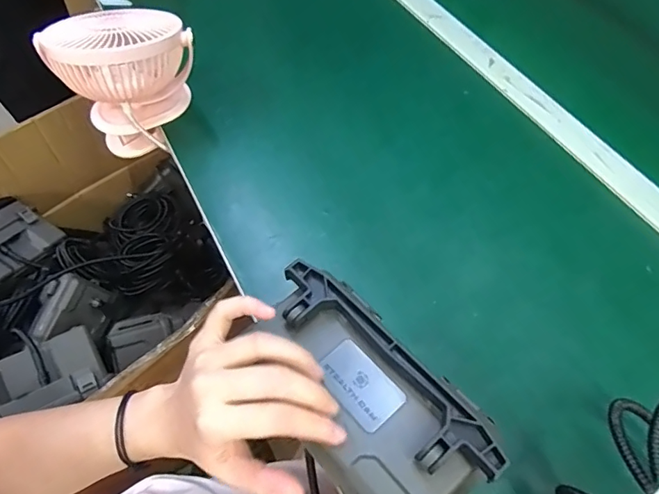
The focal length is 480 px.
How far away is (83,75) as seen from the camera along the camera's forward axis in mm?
512

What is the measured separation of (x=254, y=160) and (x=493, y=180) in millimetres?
270

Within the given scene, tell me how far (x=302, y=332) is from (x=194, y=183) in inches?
10.97

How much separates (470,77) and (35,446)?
0.605 metres

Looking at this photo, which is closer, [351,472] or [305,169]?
[351,472]

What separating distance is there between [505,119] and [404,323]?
294 mm

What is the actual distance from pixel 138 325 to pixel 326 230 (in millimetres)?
340

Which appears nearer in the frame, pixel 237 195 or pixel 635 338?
pixel 635 338

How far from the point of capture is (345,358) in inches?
12.91

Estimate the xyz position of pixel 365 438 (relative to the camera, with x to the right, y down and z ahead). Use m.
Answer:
(0.021, 0.117, 0.301)

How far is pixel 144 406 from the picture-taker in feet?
1.121

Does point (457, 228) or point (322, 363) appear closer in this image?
point (322, 363)

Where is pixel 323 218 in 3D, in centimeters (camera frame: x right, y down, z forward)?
(-0.8, -3.1, 52.1)

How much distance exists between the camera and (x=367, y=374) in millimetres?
323

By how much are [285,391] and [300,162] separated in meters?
0.334

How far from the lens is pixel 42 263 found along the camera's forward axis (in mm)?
752

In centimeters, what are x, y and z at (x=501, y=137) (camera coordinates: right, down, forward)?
(19.8, -12.8, 58.5)

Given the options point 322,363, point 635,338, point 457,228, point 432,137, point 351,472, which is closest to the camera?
point 351,472

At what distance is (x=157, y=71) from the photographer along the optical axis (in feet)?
1.684

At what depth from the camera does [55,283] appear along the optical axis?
680 millimetres

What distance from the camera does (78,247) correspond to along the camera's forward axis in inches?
30.90

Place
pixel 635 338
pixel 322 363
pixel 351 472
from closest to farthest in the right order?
pixel 351 472 → pixel 322 363 → pixel 635 338

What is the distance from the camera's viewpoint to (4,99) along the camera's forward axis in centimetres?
94.1
